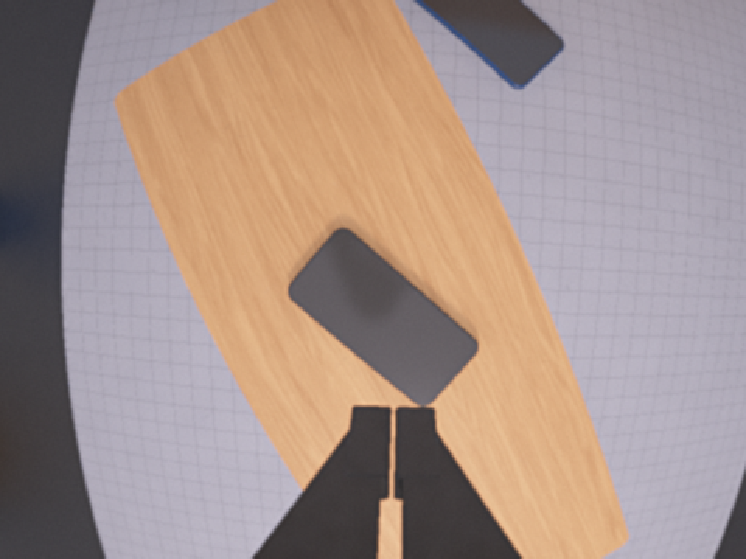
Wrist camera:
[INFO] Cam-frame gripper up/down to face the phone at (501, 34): Up.
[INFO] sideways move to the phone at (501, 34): 9.1 cm to the right.
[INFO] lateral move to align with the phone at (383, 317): 1.3 cm to the left.
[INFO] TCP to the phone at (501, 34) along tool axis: 33.2 cm.
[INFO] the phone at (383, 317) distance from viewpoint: 37.6 cm.
